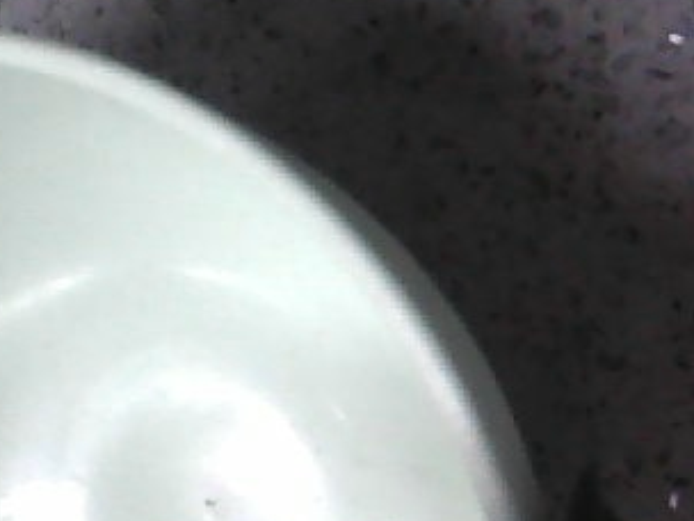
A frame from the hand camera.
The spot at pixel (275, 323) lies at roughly 6.2 inches from the camera.
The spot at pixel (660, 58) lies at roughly 5.5 inches from the camera.
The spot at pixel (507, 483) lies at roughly 3.8 inches from the camera.
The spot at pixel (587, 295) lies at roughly 5.7 inches from the camera.
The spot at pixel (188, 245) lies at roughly 6.0 inches from the camera.
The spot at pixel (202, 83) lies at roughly 6.6 inches from the camera.
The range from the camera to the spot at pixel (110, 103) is 4.8 inches.
